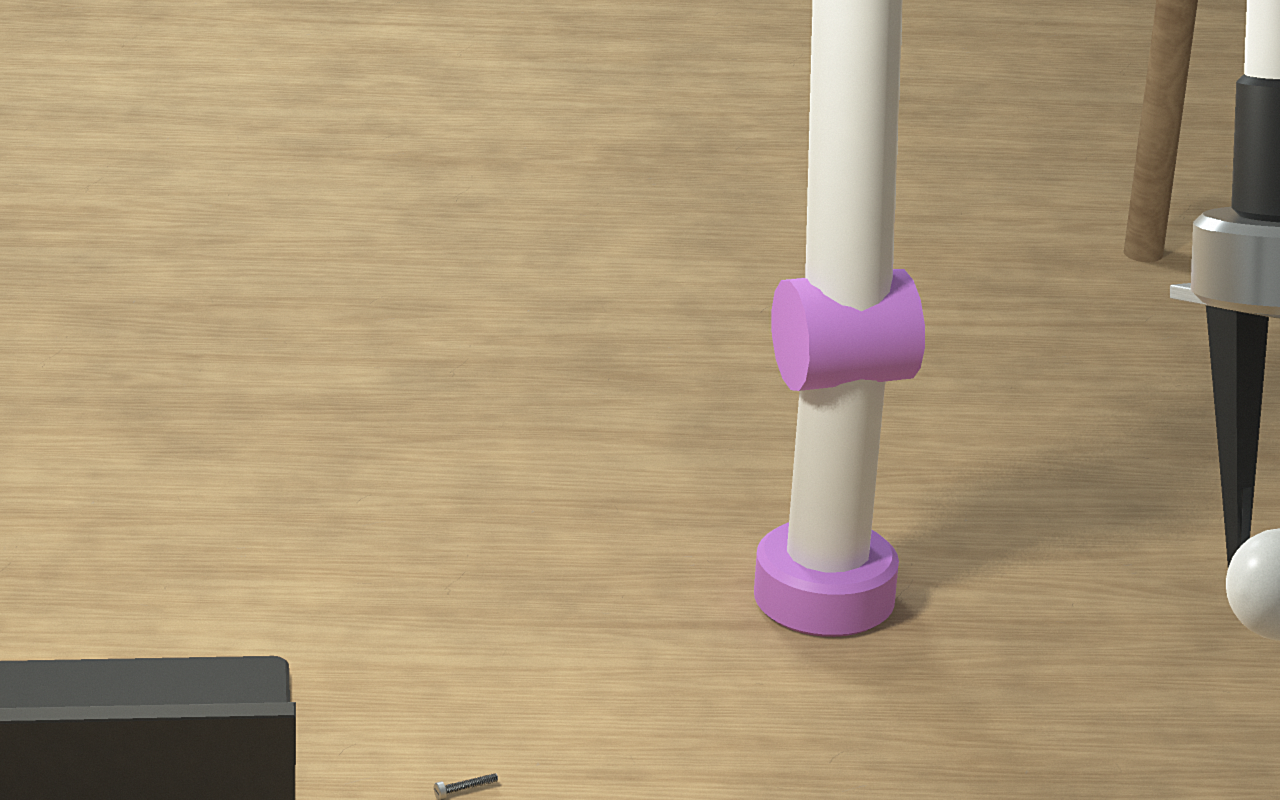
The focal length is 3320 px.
From the bolt near [462, 785] to the spot at [742, 215] it is 2.4 feet.
Of the bolt near [462, 785] and the spot at [693, 7], the camera is closer to the bolt near [462, 785].
Of the spot at [1242, 637] and the spot at [169, 773], the one in front from the camera's view is the spot at [169, 773].
The estimated distance from the spot at [214, 679] to the spot at [169, 773] is 0.9 feet.
The camera sees the spot at [429, 305] at a depth of 7.3 feet.
In this image, the depth of the spot at [214, 679] is roughly 5.9 feet.
The spot at [742, 215] appears at a camera distance of 7.8 feet.
The distance from the camera to the spot at [211, 762] is 5.0 feet.
